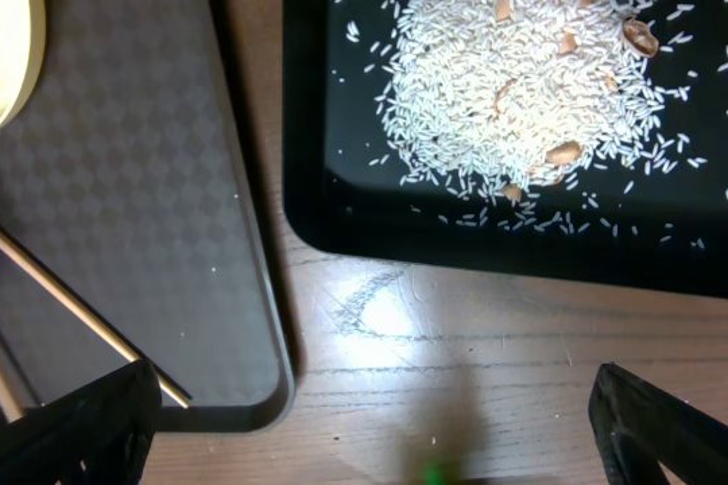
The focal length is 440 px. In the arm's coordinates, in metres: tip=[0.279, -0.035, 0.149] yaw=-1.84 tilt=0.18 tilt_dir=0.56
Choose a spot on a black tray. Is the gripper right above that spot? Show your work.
Black tray: at (348, 204)
Where the gripper would land: (408, 216)
Error right in the picture ~ -0.034 m
Error up in the picture ~ 0.005 m
Picture right, in the arm's axes = (cos(yaw), sin(yaw)) = (cos(-1.84), sin(-1.84)) = (-0.266, -0.964)
Picture up, in the arm's axes = (-sin(yaw), cos(yaw)) = (0.964, -0.266)
Move = error right * picture right + error up * picture up = -0.034 * (-0.266, -0.964) + 0.005 * (0.964, -0.266) = (0.014, 0.031) m
New position = tip + move = (0.279, -0.035) + (0.014, 0.031) = (0.293, -0.004) m
Distance to move = sqrt(0.014**2 + 0.031**2) = 0.034 m
Lined up (within 0.02 m)? 0.034 >= 0.02, so no
